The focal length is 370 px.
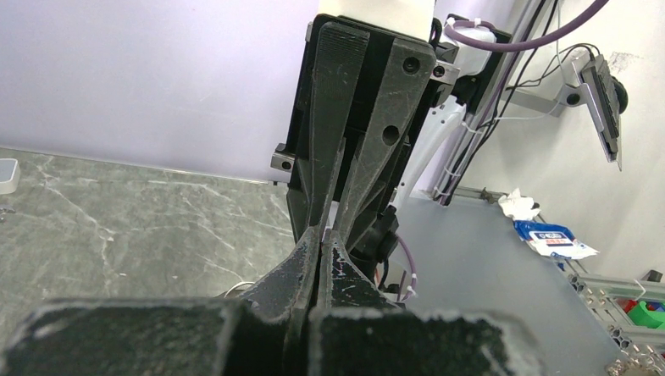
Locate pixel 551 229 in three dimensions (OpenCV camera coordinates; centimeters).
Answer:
(50.8, 9.5, 83.0)

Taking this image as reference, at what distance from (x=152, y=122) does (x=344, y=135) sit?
65.1 cm

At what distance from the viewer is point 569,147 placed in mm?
1098

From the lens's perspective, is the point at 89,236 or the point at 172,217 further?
the point at 172,217

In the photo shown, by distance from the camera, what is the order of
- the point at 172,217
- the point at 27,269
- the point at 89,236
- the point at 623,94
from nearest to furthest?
the point at 27,269 → the point at 89,236 → the point at 172,217 → the point at 623,94

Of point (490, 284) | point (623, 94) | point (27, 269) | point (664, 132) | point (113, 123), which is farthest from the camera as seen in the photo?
point (664, 132)

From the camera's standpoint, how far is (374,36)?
16.9 centimetres

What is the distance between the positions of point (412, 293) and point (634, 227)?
1.366 meters

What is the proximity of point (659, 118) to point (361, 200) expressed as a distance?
1.364m

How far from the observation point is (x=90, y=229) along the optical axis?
0.551 m

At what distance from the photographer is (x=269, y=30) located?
635mm

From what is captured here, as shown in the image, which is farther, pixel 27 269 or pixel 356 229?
pixel 27 269

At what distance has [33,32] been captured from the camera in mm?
602

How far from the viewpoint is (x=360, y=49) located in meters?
0.164

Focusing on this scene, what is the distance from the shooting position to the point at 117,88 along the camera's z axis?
2.186 ft

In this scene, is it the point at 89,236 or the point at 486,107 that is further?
the point at 486,107

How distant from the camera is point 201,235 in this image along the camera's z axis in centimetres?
59.2

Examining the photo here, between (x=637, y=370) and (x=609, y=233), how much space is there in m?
1.061

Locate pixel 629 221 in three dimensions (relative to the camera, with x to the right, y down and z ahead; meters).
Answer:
(1.162, 0.131, 1.390)

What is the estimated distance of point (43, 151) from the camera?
2.350 ft

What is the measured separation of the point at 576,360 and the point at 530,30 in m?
0.560

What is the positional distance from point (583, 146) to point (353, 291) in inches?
50.85

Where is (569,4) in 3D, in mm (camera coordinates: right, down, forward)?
(474, -366, 717)
